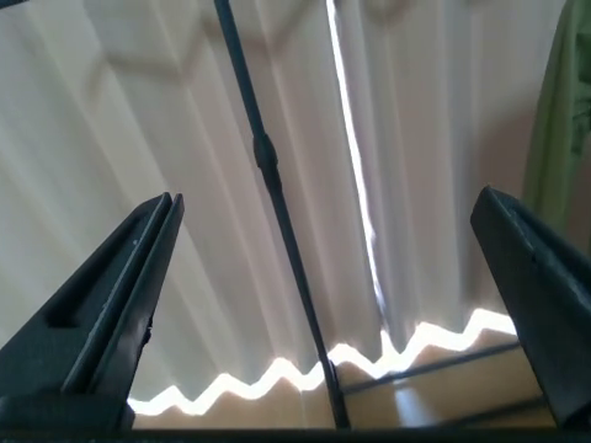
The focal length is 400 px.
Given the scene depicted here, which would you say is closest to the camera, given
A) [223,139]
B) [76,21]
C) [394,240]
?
[76,21]

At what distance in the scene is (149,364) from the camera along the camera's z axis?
1.129 m

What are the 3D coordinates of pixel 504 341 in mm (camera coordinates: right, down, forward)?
(591, 340, 1142)

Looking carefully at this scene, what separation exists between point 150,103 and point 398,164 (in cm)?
51.3

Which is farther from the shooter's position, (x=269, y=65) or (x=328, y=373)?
(x=328, y=373)

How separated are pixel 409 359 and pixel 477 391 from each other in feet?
0.624

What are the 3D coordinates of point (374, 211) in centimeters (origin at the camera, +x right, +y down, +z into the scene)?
(17.7, -2.4, 91.2)

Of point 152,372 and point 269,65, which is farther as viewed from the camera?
point 152,372

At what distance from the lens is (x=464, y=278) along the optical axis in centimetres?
107.2

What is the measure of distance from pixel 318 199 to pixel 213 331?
1.575 ft

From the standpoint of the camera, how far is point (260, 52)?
0.701m

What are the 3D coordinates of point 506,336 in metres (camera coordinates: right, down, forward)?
(0.602, 0.329, 1.151)

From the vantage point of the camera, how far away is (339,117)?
77.2 centimetres

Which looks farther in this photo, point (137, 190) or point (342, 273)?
point (342, 273)

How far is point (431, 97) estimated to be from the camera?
2.577ft

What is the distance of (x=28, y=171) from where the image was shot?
2.533 ft

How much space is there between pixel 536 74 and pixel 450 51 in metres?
0.188

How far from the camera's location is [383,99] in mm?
777

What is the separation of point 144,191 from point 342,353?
2.470 ft

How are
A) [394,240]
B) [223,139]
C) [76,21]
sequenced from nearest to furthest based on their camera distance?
[76,21]
[223,139]
[394,240]

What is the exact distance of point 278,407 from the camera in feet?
3.770

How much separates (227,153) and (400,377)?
78.7 centimetres

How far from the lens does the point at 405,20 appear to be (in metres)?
0.702
